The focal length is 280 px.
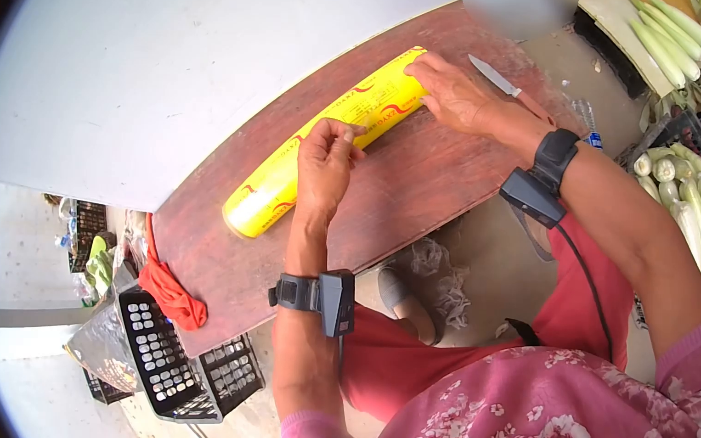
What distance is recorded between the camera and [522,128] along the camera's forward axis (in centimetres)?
23.5

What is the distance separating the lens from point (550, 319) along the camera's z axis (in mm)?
300

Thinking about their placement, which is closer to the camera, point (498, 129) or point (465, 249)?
point (498, 129)

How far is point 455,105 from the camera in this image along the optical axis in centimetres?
27.7

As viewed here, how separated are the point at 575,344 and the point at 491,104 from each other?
331 millimetres

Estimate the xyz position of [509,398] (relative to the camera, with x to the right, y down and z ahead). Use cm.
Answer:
(14.1, 16.9, 19.2)

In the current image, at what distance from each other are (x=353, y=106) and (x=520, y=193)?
26.1 centimetres

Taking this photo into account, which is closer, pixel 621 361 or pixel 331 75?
pixel 621 361

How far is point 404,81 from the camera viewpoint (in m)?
0.378

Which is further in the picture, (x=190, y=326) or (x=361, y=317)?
(x=190, y=326)

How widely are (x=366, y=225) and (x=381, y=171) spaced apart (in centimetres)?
9.0

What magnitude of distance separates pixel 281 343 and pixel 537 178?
31.9 cm

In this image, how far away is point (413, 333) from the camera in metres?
0.538

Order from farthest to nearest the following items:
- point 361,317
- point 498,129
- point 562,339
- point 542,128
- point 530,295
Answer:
point 530,295, point 361,317, point 562,339, point 498,129, point 542,128

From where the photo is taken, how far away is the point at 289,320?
0.949 ft

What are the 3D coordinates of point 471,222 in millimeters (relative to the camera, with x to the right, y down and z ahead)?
(300, 9, 657)

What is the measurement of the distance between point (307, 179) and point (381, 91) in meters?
0.185

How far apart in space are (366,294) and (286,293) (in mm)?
467

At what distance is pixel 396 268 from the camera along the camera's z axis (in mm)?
695

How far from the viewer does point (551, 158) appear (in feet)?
0.665

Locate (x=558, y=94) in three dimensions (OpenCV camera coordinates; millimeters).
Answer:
(360, -230, 366)

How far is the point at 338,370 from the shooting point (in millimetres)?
304

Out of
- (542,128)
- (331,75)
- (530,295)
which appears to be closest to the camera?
(542,128)
